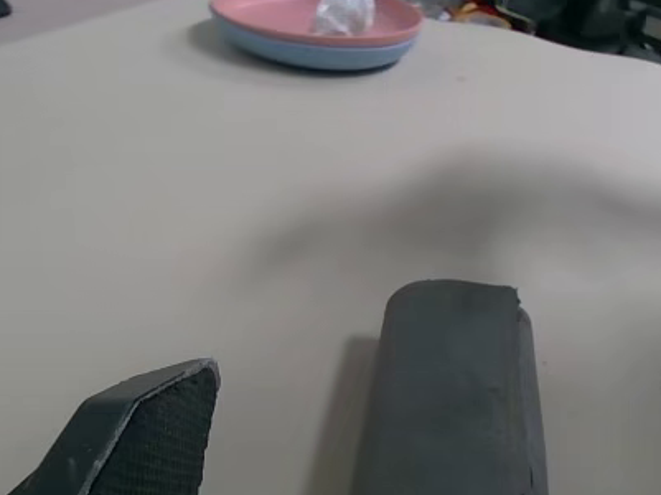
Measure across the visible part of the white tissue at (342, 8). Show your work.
Physical size ≈ 5.1 cm
Opposite edges: (318, 7), (375, 10)
Size in pixels = √((375 - 318)² + (10 - 7)²) = 57 px
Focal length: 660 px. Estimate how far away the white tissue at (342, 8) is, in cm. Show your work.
Depth = focal length · physical size / size in pixels = 660 · 5.1 / 57 = 59.1 cm
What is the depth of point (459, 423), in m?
0.204
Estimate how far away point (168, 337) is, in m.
0.267
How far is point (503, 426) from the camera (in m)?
0.204
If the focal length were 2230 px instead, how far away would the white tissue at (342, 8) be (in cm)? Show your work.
Depth = focal length · physical size / size in pixels = 2230 · 5.1 / 57 = 199.5 cm
